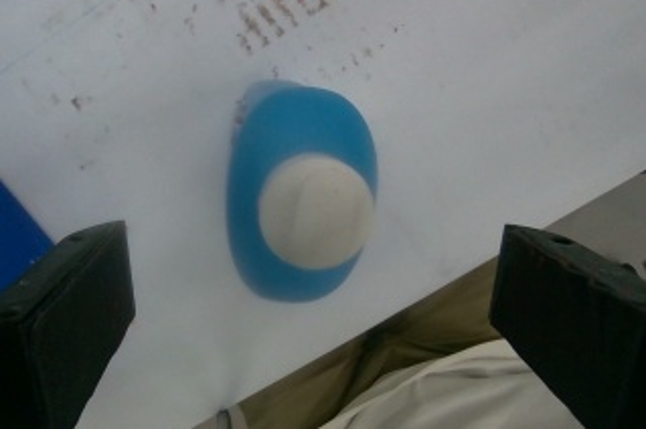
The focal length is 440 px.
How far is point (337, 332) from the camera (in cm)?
35.5
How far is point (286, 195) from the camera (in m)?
0.118
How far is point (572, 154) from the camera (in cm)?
33.1
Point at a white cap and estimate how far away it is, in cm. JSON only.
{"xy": [304, 205], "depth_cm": 11.6}
